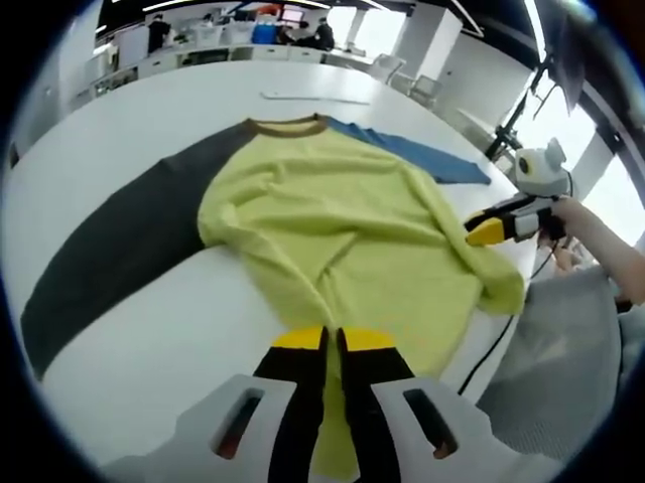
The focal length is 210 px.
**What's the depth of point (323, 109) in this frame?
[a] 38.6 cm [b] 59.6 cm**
a

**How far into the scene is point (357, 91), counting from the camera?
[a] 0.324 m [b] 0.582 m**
b

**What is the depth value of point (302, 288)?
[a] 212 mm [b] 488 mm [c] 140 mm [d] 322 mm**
c

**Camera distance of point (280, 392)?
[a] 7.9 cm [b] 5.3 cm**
b

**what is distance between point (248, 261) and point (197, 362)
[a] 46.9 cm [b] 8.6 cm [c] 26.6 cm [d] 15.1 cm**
b

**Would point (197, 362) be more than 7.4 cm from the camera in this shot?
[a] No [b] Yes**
b

